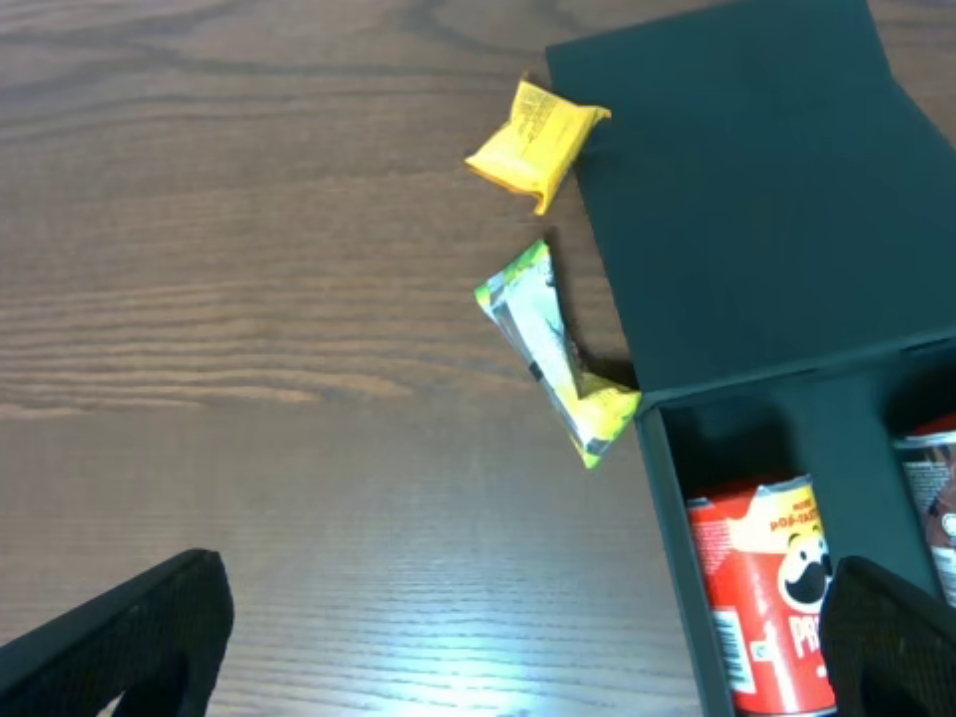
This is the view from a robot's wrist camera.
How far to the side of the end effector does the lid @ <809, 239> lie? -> Right by 14.8 cm.
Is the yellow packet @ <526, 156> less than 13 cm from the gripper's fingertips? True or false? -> False.
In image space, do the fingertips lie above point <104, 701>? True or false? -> True.
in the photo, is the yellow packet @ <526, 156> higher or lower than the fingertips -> Higher.
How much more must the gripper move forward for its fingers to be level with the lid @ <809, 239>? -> 25.3 cm.
